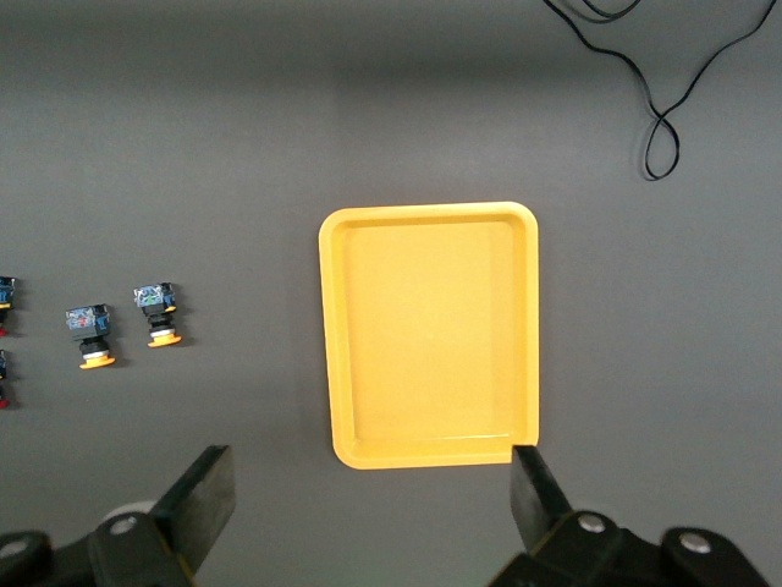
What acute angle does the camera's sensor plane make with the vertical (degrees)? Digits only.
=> 82
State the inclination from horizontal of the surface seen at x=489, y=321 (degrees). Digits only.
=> 0
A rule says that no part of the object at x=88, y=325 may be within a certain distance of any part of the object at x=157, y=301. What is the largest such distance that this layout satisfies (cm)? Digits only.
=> 5.5
